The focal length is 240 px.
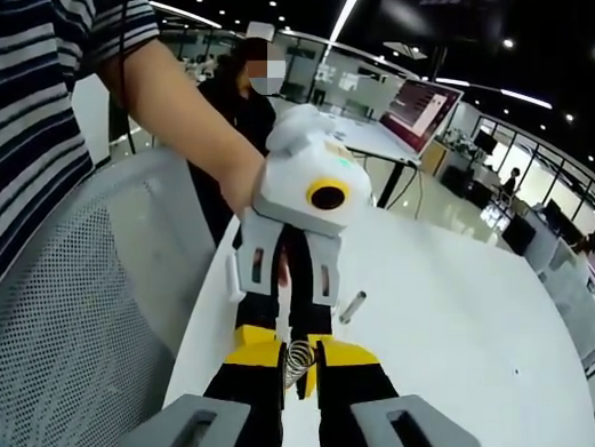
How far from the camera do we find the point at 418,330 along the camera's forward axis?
31.9cm

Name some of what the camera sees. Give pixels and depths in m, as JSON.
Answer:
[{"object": "spring", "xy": [299, 367], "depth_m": 0.109}]

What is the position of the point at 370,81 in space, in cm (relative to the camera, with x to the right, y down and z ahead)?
(165.9, -323.7, 466.4)

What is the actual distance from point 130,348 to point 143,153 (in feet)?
0.68

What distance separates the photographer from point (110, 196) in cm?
18.1

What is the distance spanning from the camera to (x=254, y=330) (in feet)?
0.45

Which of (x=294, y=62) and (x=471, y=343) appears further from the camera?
(x=294, y=62)

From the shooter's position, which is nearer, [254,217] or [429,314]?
[254,217]

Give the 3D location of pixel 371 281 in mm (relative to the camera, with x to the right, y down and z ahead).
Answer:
(126, 97, 389)

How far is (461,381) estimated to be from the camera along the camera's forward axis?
24.6 centimetres

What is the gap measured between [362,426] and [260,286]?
11.8 cm

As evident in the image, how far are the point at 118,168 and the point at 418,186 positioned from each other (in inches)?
167.93

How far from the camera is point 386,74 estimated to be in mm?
4565

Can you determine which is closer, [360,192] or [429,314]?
[360,192]

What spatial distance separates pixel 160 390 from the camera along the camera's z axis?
0.19 metres

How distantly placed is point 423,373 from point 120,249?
40.0cm

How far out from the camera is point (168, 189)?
0.27 m

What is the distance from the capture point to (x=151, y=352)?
7.95 inches
